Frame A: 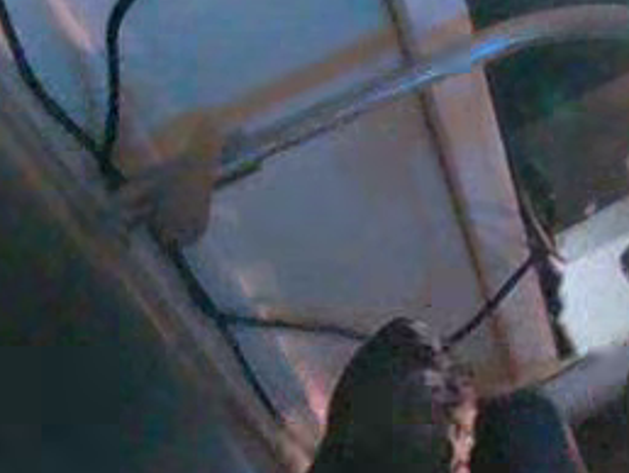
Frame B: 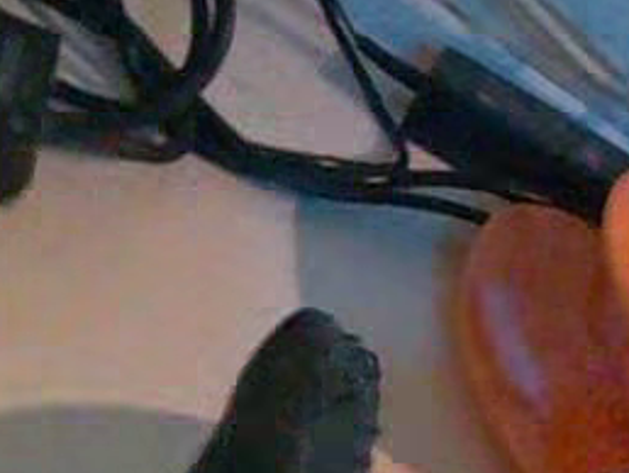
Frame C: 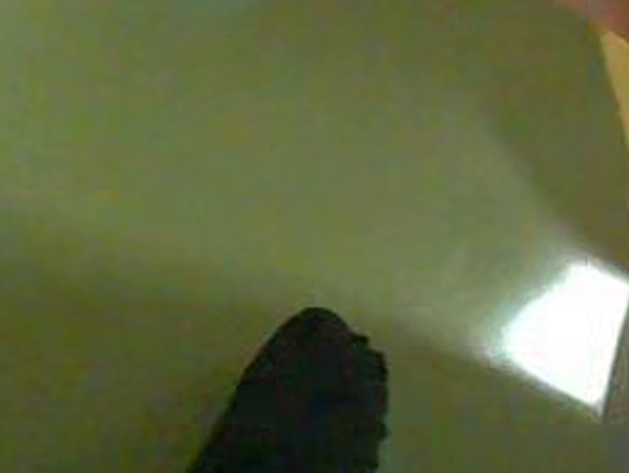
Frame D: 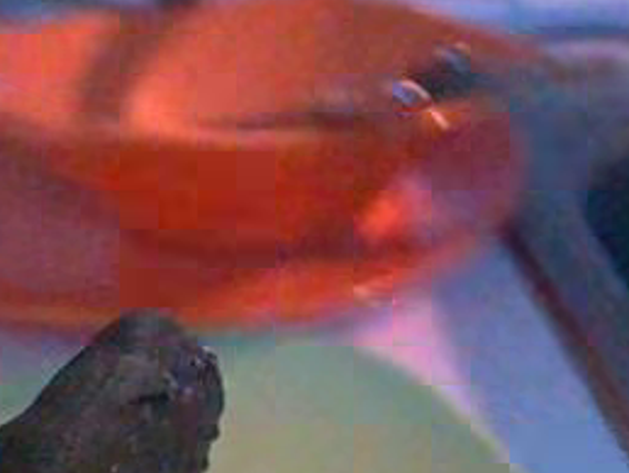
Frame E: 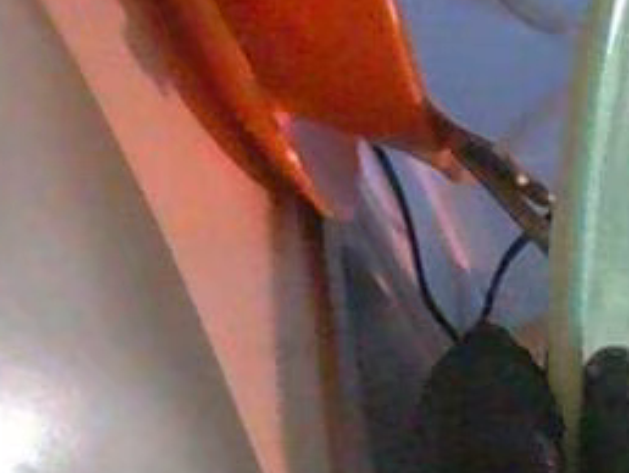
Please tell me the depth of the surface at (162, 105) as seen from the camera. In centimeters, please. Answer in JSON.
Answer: {"value_cm": 27.1}
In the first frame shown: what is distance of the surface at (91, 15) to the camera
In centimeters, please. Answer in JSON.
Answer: {"value_cm": 53.9}
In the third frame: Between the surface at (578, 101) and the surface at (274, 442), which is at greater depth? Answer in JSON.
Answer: {"value": "surface at (578, 101)"}
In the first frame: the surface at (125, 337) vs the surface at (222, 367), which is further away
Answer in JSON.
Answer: {"value": "surface at (222, 367)"}
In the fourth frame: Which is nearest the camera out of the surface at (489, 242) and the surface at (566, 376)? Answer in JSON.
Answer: {"value": "surface at (566, 376)"}
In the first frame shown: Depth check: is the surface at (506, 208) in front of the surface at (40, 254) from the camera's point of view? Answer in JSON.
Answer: {"value": false}
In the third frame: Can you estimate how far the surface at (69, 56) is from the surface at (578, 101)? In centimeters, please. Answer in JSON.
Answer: {"value_cm": 7.0}
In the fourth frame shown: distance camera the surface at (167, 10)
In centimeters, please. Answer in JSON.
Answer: {"value_cm": 40.2}
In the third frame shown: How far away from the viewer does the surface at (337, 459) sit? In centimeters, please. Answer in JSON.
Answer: {"value_cm": 7.4}
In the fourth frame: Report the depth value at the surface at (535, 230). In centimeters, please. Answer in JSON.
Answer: {"value_cm": 34.1}
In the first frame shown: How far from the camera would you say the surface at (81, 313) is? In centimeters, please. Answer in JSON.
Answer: {"value_cm": 53.9}
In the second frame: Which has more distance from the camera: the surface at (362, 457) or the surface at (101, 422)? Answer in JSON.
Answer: {"value": "surface at (101, 422)"}
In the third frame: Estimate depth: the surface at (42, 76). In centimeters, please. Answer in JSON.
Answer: {"value_cm": 10.6}
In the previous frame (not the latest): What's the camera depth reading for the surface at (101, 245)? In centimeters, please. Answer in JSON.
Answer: {"value_cm": 31.5}
